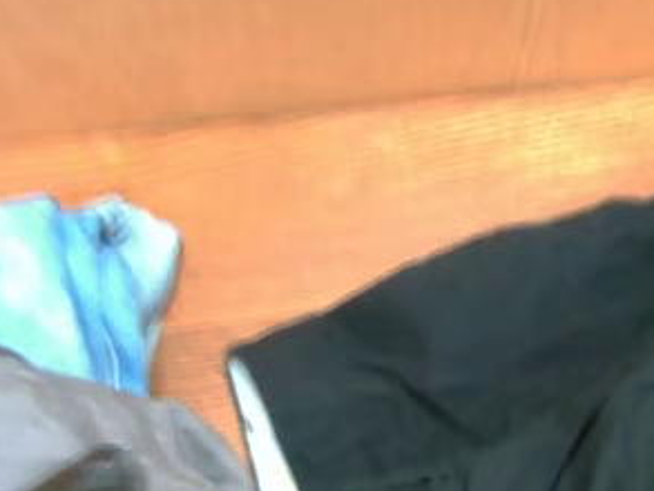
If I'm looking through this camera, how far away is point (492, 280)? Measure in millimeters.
434 millimeters
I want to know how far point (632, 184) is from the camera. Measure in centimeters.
48.7 centimeters
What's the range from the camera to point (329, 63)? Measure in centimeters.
51.2 centimeters
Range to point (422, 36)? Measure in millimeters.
498 millimeters
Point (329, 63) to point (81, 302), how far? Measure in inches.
9.4 inches
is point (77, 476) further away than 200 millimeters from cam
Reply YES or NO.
NO
